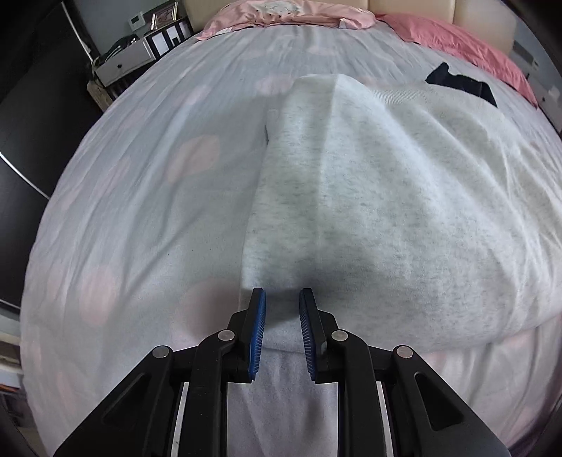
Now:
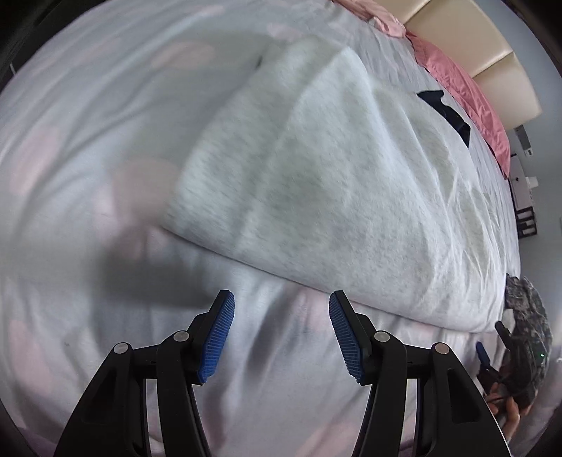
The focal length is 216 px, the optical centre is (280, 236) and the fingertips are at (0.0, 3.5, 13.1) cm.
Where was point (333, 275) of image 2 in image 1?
[413, 342]
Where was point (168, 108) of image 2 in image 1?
[204, 223]
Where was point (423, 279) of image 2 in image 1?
[507, 302]
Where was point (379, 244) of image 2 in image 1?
[454, 296]
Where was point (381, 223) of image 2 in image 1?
[450, 275]
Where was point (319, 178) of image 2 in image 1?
[371, 263]
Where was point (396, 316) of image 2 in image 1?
[486, 345]
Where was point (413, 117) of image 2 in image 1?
[437, 111]
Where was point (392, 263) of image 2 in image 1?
[472, 306]
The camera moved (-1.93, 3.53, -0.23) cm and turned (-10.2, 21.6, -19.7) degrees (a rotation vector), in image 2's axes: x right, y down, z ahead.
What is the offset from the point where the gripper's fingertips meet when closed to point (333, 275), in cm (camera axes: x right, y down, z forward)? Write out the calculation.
Match in image 1: (413, 342)
Lens distortion: too large to triangulate
Estimated depth ≈ 14.0 cm
Right of the camera = (x − centre x) × depth / focal length = (333 − 280) × 14.0 / 216 = 3.4 cm
Down from the camera = (y − centre y) × depth / focal length = (275 − 236) × 14.0 / 216 = 2.5 cm
From the fingertips = (right, down, depth) − fingertips = (3.4, 2.5, 14.0) − (0.0, 3.5, 13.1) = (3.4, -1.0, 0.9) cm
Between the fingers? maybe
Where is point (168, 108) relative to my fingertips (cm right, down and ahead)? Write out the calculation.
Match in image 1: (204, 223)
Lens distortion: too large to triangulate
Estimated depth ≈ 13.9 cm
Right of the camera ≈ -9.4 cm
Down from the camera ≈ -10.7 cm
From the fingertips = (right, down, depth) − fingertips = (-9.4, -10.7, 13.9) − (0.0, 3.5, 13.1) = (-9.4, -14.2, 0.8) cm
Between the fingers? no
